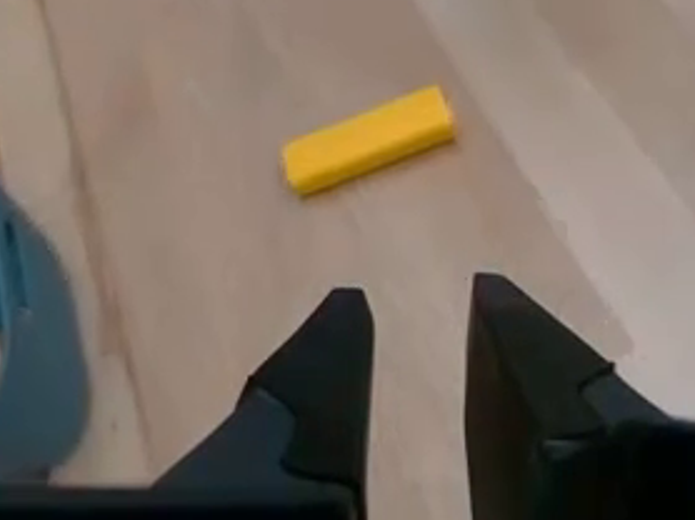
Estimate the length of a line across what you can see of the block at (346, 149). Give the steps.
True size ≈ 7.6 cm
Opposite edges: (286, 172), (450, 110)
Size in the image = sqrt((450 - 286)^2 + (172 - 110)^2) = 175 px
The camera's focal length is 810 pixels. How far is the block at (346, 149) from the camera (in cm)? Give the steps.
Distance from the camera = focal length * true size / size in the image = 810 * 7.6 / 175 = 35.2 cm
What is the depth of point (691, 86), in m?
0.333
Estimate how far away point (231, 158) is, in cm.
39.0
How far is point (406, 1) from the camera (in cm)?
40.3
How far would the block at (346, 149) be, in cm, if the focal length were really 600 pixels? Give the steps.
Distance from the camera = focal length * true size / size in the image = 600 * 7.6 / 175 = 26.1 cm
